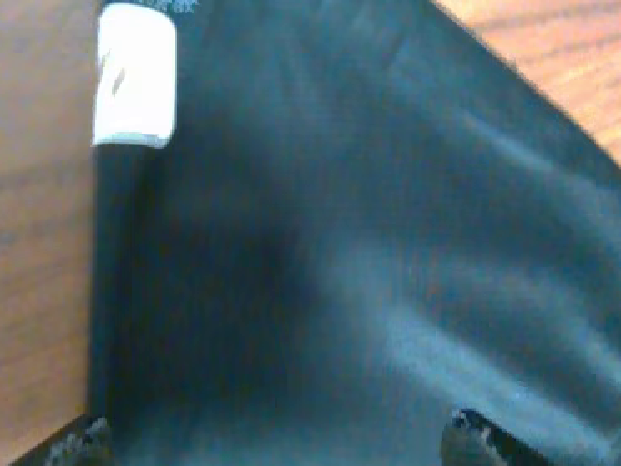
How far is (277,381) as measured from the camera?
0.138 metres

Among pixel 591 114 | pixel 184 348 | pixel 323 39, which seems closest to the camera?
pixel 184 348

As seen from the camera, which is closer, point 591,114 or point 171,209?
point 171,209

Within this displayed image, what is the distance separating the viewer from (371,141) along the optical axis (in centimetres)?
15.6

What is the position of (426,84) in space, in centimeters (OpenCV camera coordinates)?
(3.4, -4.4, 16.3)

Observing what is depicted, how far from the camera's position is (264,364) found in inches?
5.44

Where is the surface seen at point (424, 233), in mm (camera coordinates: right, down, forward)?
(32, 0, 156)

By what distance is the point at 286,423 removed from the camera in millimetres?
136

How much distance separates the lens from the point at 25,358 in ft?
0.413

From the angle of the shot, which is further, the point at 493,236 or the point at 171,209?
the point at 493,236

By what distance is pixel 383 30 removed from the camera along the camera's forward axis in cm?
16.1

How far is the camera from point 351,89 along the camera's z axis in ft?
0.515

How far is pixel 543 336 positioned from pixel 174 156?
0.377 ft

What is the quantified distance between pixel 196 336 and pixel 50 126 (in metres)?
0.067

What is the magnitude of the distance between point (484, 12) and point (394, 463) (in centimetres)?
13.8

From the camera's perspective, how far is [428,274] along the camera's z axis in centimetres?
15.4

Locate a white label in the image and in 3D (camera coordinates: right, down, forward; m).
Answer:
(137, 77), at (-0.047, -0.042, 0.144)

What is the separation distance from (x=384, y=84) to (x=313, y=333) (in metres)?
0.074
